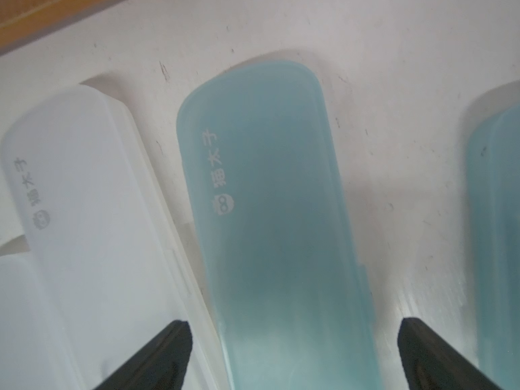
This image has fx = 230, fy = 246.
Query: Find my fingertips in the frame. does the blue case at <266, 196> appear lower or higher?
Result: higher
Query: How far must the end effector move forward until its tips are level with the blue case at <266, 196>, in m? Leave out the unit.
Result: 0.037
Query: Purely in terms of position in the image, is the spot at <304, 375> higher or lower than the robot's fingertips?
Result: lower
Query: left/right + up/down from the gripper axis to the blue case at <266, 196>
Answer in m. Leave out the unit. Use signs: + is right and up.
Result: -0.008, 0.038
